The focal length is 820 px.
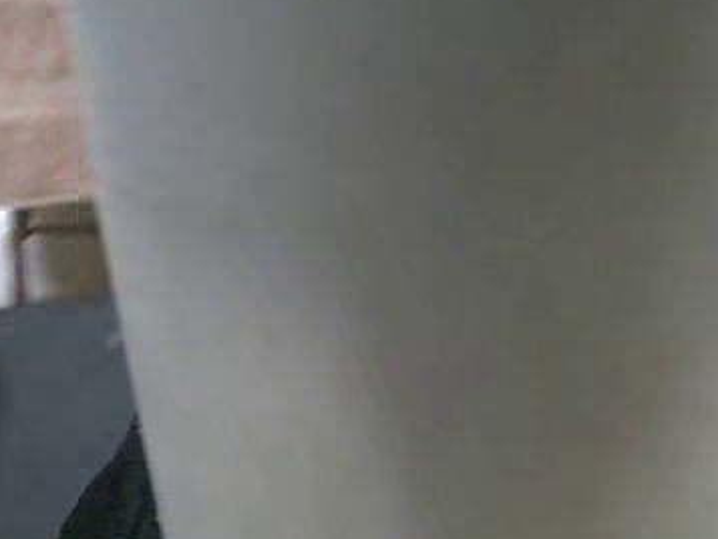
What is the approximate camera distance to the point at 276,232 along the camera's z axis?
0.159 ft

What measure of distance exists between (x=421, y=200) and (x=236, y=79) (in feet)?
0.041

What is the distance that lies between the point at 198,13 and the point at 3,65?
834mm

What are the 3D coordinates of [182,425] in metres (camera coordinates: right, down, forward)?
(-0.013, 0.012, 0.060)

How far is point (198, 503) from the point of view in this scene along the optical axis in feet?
0.201

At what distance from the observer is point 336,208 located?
0.047 m

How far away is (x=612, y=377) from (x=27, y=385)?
0.315 m

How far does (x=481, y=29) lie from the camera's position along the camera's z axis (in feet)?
0.137

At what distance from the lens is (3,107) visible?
0.801 m

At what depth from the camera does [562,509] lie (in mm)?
53

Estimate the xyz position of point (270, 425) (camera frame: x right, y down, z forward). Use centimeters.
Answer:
(-0.6, 1.1, 5.4)

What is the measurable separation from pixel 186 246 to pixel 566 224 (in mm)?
24

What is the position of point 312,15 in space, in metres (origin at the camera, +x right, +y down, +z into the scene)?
(-0.002, -0.013, 0.043)

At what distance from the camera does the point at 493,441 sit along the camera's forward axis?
5.1cm

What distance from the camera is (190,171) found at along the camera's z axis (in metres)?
0.050

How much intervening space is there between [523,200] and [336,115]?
0.011 metres

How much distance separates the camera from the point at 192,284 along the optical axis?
53 mm

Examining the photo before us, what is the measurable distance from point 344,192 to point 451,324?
0.033ft
